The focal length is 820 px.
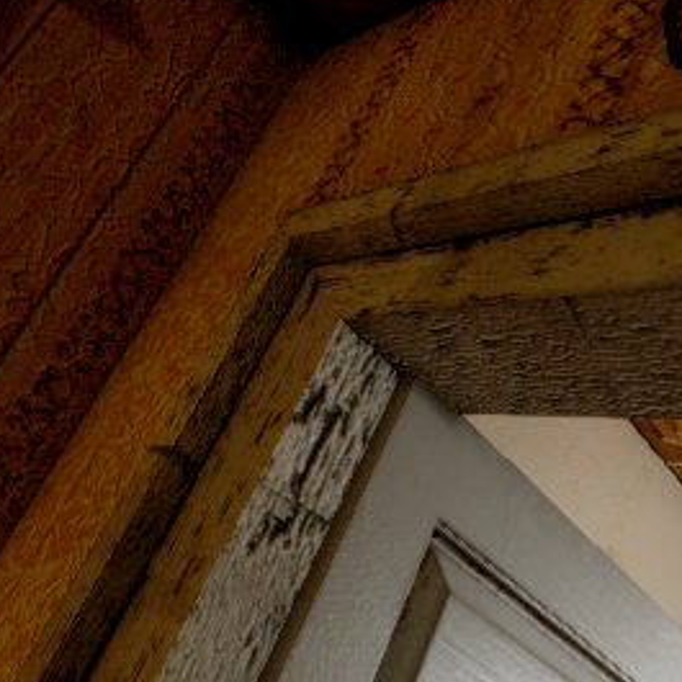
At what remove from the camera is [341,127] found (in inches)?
58.0

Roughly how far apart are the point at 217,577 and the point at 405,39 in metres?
1.05

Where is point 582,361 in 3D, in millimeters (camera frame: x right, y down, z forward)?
(261, 23, 891)

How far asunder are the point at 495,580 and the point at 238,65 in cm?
113

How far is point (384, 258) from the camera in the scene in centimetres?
108

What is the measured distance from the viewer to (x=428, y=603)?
1102mm

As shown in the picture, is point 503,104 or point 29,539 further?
point 29,539

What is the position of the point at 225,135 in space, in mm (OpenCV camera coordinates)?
(-234, -412, 1675)

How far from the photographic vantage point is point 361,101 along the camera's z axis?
1.48m

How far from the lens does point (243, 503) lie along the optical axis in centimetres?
95

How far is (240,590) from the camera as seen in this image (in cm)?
93

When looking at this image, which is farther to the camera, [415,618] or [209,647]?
[415,618]

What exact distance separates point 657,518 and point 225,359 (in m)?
2.10

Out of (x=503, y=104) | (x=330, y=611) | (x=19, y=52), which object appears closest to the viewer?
(x=330, y=611)

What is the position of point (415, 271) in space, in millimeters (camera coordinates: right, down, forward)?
(90, -83, 1008)

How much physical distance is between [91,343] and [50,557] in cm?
41

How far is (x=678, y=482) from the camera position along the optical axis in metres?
2.84

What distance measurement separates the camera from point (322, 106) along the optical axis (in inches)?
62.8

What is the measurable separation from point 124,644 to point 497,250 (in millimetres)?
618

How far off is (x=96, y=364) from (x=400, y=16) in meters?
0.87

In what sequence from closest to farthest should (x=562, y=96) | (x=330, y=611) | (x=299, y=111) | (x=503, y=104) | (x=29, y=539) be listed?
(x=330, y=611)
(x=562, y=96)
(x=503, y=104)
(x=29, y=539)
(x=299, y=111)

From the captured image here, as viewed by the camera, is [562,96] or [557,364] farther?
[562,96]

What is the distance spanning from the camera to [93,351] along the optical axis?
1.47 m
